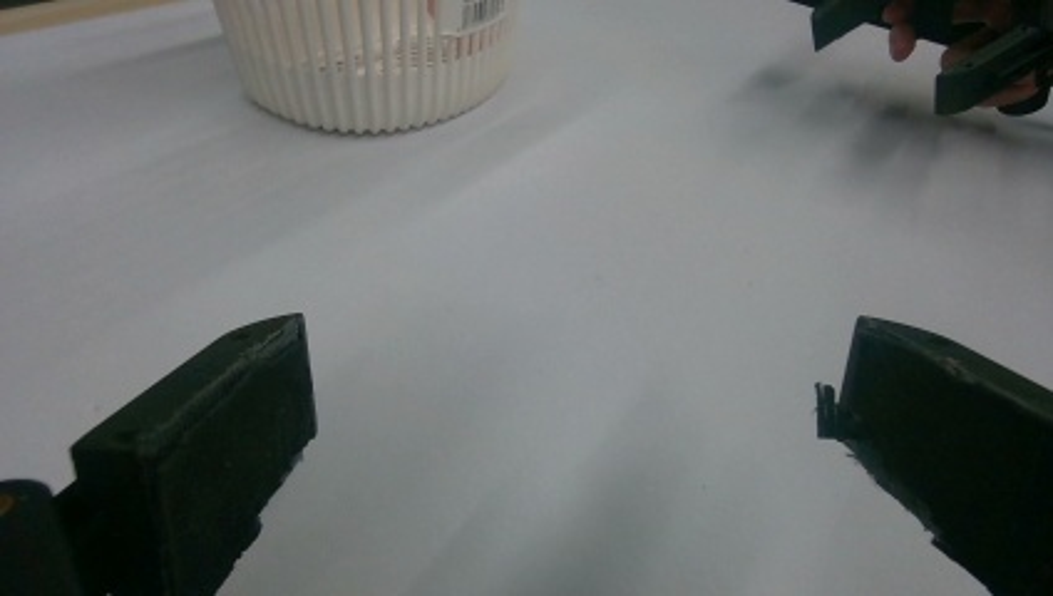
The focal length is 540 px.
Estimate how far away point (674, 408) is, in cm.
17.7
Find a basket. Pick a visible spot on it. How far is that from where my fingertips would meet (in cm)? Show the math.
Where the fingertips would meet: at (572, 334), depth ≈ 11.4 cm
Basket: at (368, 63), depth ≈ 22.9 cm
Forward = object depth - fingertip depth = 22.9 - 11.4 = 11.5 cm
Right of the fingertips ≈ -7.7 cm
Down from the fingertips ≈ -10.8 cm
Total distance = √(forward² + right² + down²) = √(11.5² + (-7.7)² + (-10.8)²) = 17.6 cm
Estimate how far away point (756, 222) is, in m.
0.256
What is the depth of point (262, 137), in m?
0.254
